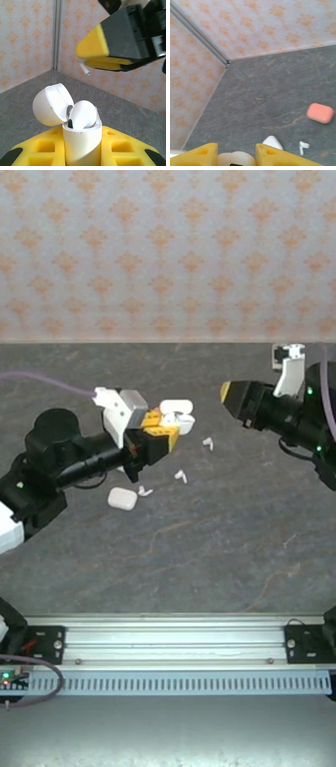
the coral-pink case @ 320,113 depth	42.9 cm
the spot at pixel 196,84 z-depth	83.6 cm
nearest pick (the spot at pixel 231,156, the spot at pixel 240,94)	The spot at pixel 231,156
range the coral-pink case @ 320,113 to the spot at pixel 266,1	38.2 cm
